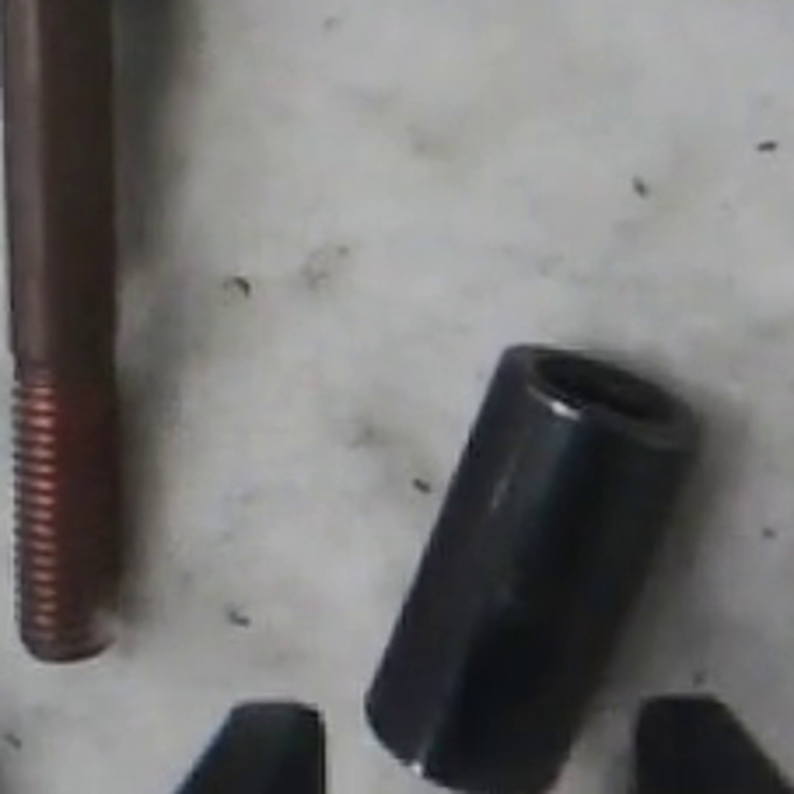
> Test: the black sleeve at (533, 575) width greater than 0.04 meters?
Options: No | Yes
No
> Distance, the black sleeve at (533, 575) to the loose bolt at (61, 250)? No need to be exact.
0.05 meters
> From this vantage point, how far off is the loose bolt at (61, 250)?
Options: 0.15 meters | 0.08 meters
0.15 meters
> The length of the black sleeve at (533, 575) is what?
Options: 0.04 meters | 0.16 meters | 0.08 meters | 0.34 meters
0.04 meters
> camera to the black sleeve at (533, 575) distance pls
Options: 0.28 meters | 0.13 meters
0.13 meters
